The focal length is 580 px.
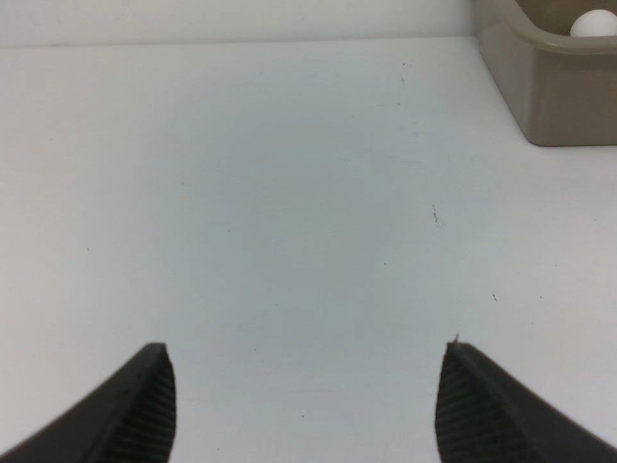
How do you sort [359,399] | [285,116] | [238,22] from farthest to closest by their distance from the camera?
[238,22] → [285,116] → [359,399]

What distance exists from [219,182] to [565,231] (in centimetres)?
22.2

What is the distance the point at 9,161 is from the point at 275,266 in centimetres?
22.2

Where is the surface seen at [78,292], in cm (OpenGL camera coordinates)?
(-12.7, -3.4, -31.8)

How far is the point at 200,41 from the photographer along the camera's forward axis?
56.7 cm

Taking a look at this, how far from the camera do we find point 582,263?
0.34 metres

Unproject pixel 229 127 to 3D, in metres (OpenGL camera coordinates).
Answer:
(-0.061, 0.081, -0.449)

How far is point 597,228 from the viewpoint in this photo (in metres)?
0.36

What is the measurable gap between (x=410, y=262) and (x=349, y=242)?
0.04 metres

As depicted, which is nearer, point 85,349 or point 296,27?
point 85,349

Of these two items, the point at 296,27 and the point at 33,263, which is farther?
the point at 296,27

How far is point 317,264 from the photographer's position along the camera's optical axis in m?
0.34

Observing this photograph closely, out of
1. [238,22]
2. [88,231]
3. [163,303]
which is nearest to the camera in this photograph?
[163,303]

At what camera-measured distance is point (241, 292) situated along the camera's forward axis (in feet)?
1.05

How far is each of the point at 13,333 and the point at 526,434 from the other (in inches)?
11.14

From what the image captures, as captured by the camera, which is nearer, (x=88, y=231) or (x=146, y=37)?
(x=88, y=231)

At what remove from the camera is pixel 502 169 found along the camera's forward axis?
0.41 meters

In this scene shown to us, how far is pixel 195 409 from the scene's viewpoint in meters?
0.27

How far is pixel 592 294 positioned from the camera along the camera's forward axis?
1.044 feet

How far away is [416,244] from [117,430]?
28.2cm

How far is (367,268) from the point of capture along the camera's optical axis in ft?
1.09

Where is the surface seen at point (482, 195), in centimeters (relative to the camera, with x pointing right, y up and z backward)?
(11.4, 2.3, -38.4)

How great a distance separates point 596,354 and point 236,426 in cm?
17.8
